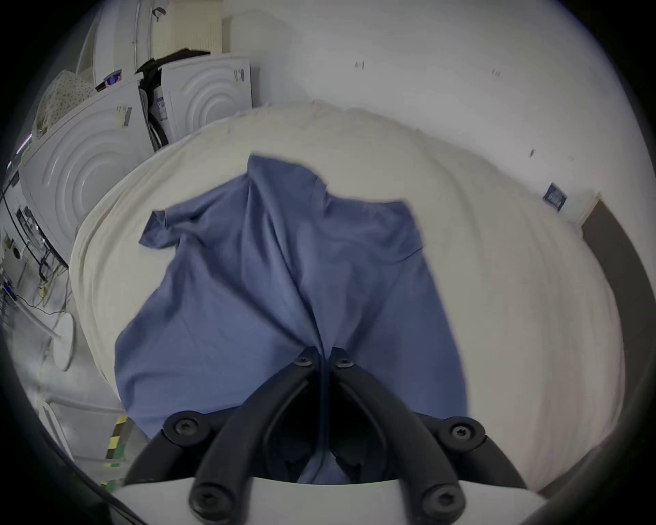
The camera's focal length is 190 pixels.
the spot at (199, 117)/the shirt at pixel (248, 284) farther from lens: the spot at (199, 117)
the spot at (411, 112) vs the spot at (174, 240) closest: the spot at (174, 240)
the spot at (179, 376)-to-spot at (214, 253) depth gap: 6.8 cm
